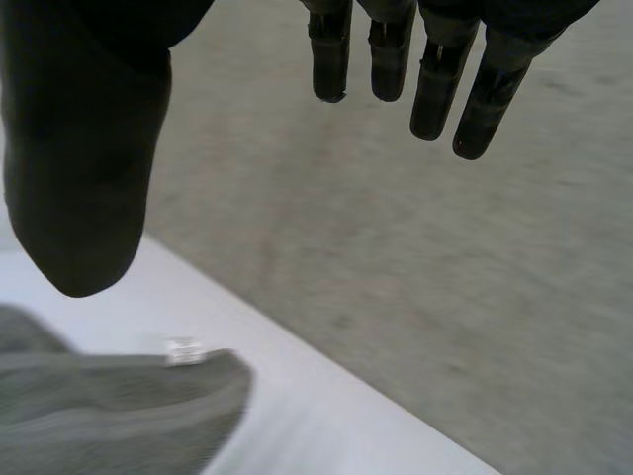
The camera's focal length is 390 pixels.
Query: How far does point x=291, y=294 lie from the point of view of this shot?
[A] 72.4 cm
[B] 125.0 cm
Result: [A]
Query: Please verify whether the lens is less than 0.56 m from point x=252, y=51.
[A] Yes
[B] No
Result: [B]
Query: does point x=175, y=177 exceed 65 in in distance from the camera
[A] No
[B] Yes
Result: [A]
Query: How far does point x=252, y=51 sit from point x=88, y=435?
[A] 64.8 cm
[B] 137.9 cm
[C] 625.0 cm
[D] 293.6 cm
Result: [A]
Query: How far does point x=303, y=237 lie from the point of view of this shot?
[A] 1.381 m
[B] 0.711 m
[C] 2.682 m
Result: [B]
